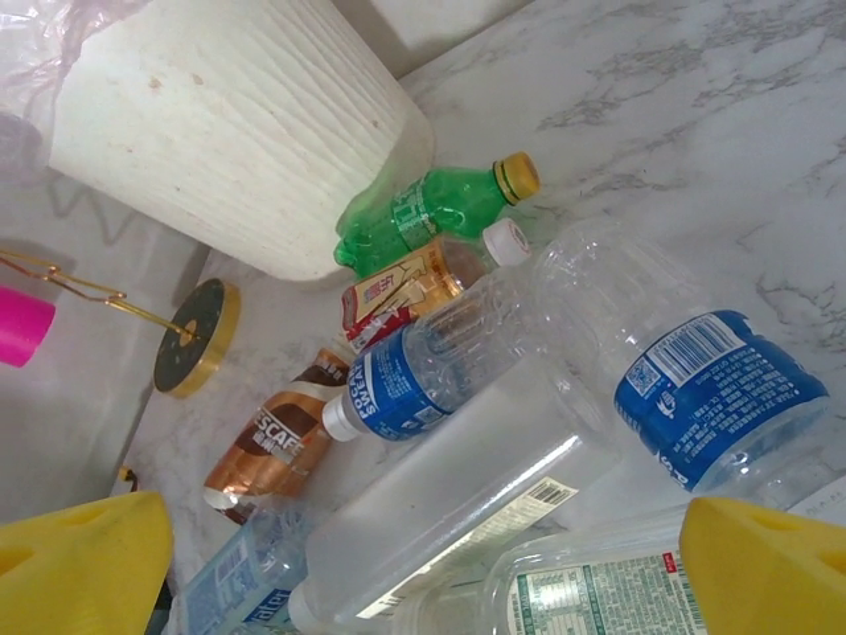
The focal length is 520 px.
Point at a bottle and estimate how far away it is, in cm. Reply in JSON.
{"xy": [459, 201], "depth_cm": 34.9}
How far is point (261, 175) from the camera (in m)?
0.38
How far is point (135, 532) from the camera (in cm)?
8.3
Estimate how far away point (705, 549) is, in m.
0.09
